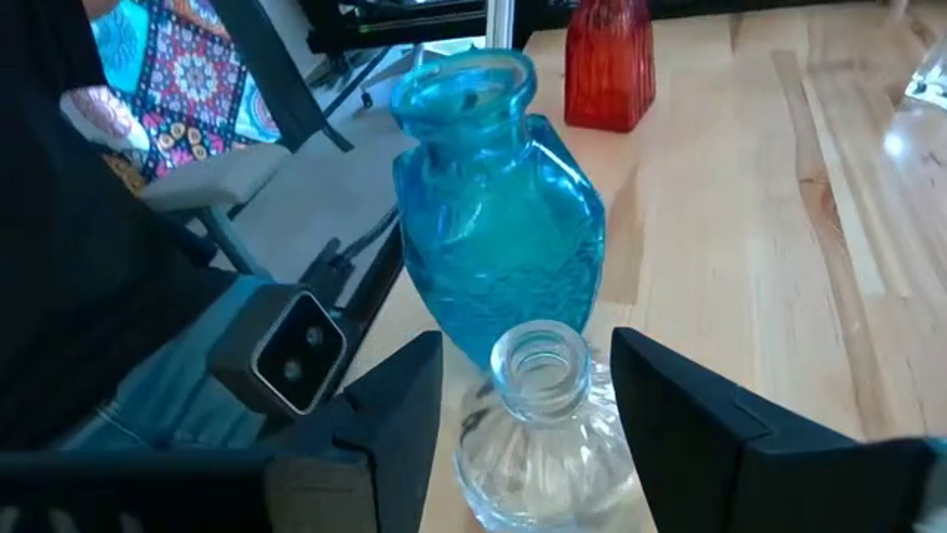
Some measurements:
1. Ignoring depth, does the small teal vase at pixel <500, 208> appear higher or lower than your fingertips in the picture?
higher
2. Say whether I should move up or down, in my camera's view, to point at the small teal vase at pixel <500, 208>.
up
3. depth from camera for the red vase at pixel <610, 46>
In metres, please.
0.308
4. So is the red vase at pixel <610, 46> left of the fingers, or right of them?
right
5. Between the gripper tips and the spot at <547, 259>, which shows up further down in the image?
the gripper tips
